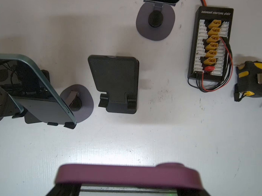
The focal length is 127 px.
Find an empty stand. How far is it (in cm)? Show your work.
Pixel: (115, 83)
Opposite edges: (95, 83), (137, 85)
Size in pixels = sqrt((137 - 95)^2 + (85 - 83)^2) = 42 px
Physical size ≈ 7.0 cm
Distance from the camera = focal length * physical size / size in pixels = 127 * 7.0 / 42 = 21.2 cm
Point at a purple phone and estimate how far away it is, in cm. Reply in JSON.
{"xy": [127, 177], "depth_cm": 5.4}
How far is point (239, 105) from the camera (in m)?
0.271
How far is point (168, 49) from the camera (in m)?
0.282
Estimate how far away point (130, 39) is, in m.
0.288
